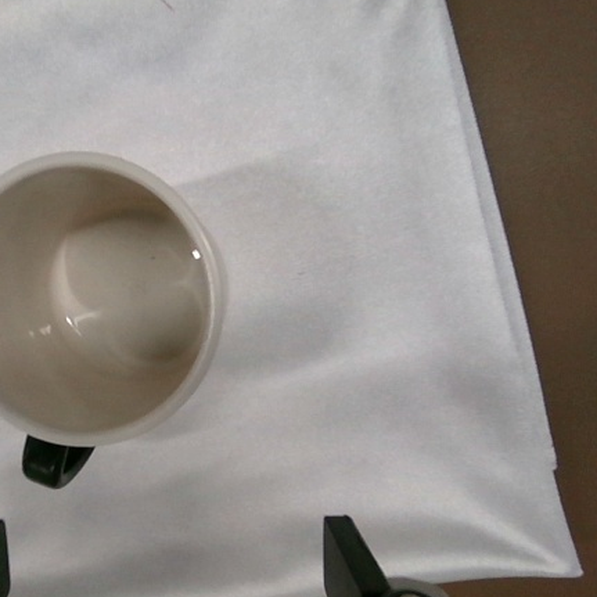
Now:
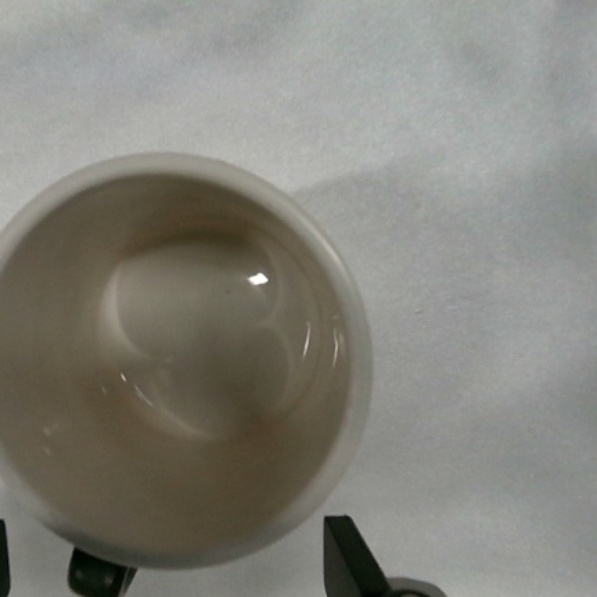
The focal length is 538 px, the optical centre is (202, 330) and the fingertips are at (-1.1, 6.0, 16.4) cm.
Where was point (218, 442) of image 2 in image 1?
[147, 377]
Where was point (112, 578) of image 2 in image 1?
[54, 465]
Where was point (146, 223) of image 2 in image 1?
[83, 204]
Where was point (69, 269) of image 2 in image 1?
[22, 242]
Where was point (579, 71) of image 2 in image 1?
[409, 87]
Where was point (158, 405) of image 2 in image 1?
[99, 348]
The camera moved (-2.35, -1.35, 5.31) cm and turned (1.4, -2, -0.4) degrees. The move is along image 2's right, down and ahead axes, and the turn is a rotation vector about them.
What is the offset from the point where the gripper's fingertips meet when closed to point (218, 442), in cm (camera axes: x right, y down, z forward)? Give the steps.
Match in image 1: (147, 377)
Lens distortion: small
With the camera's turn undone = (147, 377) rotated by (-1.4, 2, 0.4) degrees = (165, 390)
Disparity in x = 165 - 218 = -53 px
Pixels from centre = 165 - 202 = -37 px
Depth = (focal length × move right - pixels from centre × move ahead) / disparity = (538 × (-2.35) - (-37) × 5.31) / (-53) = (-1264.3 - (-196.47)) / (-53) = -1067.83 / (-53) = 20.1 cm
Right of the camera = (x - centre x) × depth / focal length = (218 - 202) × 20.1 / 538 = 0.6 cm
Down from the camera = (y - centre y) × depth / focal length = (442 - 330) × 20.1 / 538 = 4.2 cm
Offset = (right, down, depth) - fingertips = (0.6, 4.2, 20.1) - (-1.1, 6.0, 16.4) = (1.7, -1.8, 3.7) cm
Between the fingers? no
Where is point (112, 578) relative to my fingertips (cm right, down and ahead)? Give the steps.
Match in image 1: (54, 465)
Lens distortion: small
With the camera's turn undone = (54, 465) rotated by (-1.4, 2, 0.4) degrees = (72, 477)
Disparity in y = 477 - 578 = -101 px
Pixels from centre = 477 - 330 = 147 px
Depth = (focal length × move down - pixels from centre × move ahead) / disparity = (538 × (-1.35) - 147 × 5.31) / (-101) = (-726.3 - 780.57) / (-101) = -1506.87 / (-101) = 14.9 cm
Right of the camera = (x - centre x) × depth / focal length = (112 - 202) × 14.9 / 538 = -2.5 cm
Down from the camera = (y - centre y) × depth / focal length = (578 - 330) × 14.9 / 538 = 6.9 cm
Offset = (right, down, depth) - fingertips = (-2.5, 6.9, 14.9) - (-1.1, 6.0, 16.4) = (-1.4, 0.9, -1.5) cm
Between the fingers? yes
